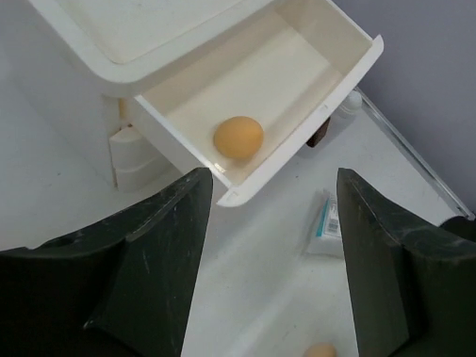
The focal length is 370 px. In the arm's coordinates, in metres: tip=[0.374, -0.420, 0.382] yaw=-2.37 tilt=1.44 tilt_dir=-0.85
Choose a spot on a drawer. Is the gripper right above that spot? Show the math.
Drawer: pixel (342, 25)
Going straight down, the gripper lands at: (175, 292)
Error right in the image ≈ 0.117 m
Error up in the image ≈ 0.255 m
Image right, in the arm's axes = (cos(yaw), sin(yaw)) = (cos(-2.37), sin(-2.37)) = (-0.717, -0.697)
Image up, in the arm's axes = (-sin(yaw), cos(yaw)) = (0.697, -0.717)
Move = error right · image right + error up · image up = 0.117 · (-0.717, -0.697) + 0.255 · (0.697, -0.717) = (0.094, -0.264) m
New position = tip + move = (0.374, -0.420) + (0.094, -0.264) = (0.468, -0.684) m
Distance to move = √(0.094² + (-0.264)²) = 0.280 m
Lined up (within 0.02 m)? 0.280 ≥ 0.02, so no
